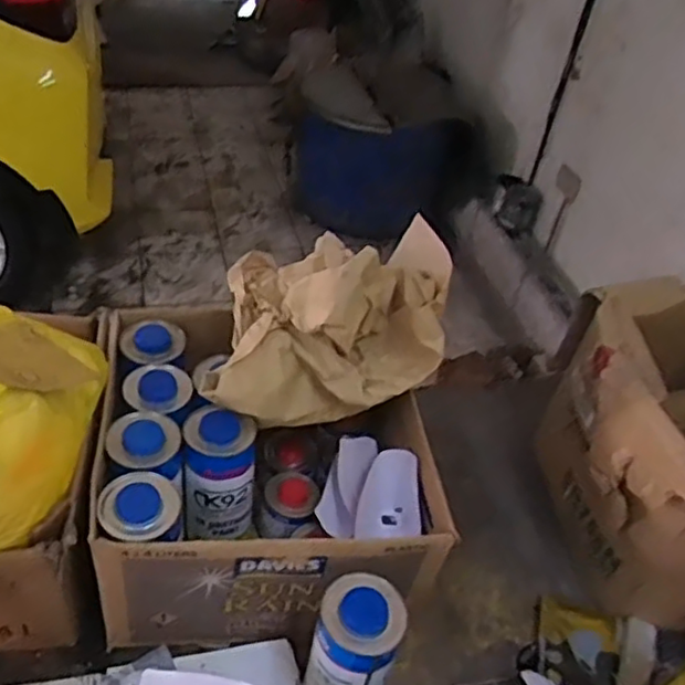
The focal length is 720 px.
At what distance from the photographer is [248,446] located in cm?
81.2

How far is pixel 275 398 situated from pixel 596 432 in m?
0.41

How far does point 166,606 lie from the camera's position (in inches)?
29.68

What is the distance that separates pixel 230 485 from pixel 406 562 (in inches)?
8.59

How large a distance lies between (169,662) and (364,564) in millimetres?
259

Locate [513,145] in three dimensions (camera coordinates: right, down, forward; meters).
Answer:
(0.618, -0.719, 2.734)

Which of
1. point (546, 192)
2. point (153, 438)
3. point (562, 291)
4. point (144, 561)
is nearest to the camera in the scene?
point (144, 561)

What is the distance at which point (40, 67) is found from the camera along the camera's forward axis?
1.86 meters

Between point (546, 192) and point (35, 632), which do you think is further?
point (546, 192)

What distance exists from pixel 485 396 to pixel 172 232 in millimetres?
1897

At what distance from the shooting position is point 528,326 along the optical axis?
2.60 meters

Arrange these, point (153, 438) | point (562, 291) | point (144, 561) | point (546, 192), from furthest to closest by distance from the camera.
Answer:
point (546, 192) → point (562, 291) → point (153, 438) → point (144, 561)

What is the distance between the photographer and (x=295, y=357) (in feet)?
2.79

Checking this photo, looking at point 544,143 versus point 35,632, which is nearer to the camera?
point 35,632

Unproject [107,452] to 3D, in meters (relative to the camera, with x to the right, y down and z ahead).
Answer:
(-0.258, 0.121, 0.760)

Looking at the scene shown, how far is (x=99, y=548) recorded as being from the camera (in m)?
0.67

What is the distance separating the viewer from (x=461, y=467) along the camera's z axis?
3.524ft

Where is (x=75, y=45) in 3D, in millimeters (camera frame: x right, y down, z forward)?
(-711, -784, 1879)

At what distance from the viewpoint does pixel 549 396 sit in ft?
3.60

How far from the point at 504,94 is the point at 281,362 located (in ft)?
7.08

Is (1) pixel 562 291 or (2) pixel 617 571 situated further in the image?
(1) pixel 562 291

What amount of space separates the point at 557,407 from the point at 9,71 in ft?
5.25

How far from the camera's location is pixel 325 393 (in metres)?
0.87
